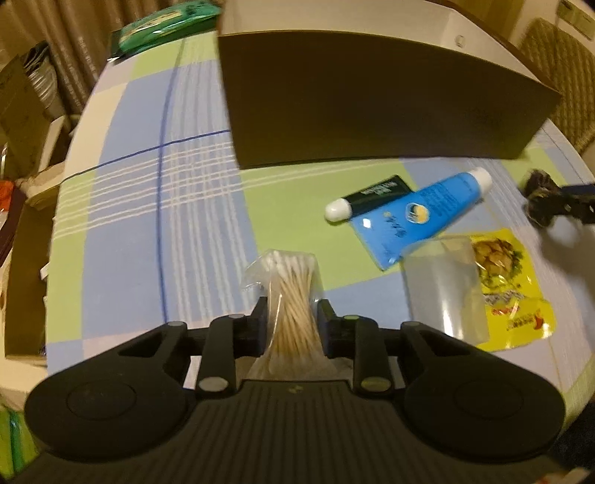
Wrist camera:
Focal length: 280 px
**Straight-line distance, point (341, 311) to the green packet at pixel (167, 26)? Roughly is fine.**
approx. 48 centimetres

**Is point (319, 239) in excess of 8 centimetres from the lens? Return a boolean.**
true

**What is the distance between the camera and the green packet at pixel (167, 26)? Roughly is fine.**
approx. 32 centimetres

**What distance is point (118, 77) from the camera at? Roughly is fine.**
approx. 30 centimetres

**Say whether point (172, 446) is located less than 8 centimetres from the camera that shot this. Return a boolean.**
true

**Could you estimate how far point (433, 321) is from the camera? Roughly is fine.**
approx. 15 centimetres

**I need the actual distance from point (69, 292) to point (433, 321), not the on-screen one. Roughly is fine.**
approx. 26 centimetres

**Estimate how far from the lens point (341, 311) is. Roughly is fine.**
approx. 17 centimetres

